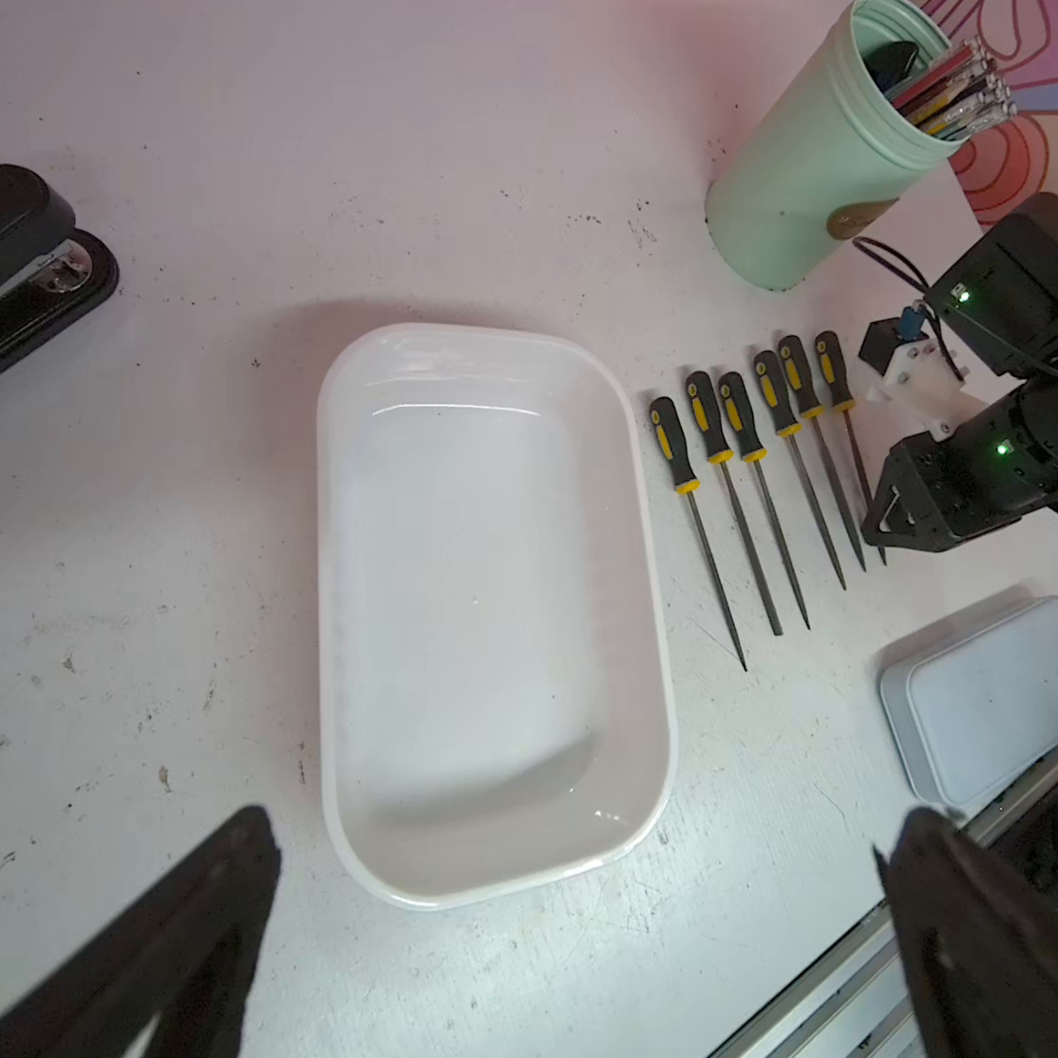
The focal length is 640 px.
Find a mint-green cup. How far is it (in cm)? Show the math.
Pixel: (828, 161)
Edges: (776, 102), (900, 195)
Apparent span = √((900 - 776)² + (195 - 102)²) = 155 px
Real span ≈ 10.2 cm
Depth = focal length · real span / apparent span = 640 · 10.2 / 155 = 42.1 cm
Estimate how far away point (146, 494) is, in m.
0.312
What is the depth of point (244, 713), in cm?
30.3
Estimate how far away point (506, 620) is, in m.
0.362
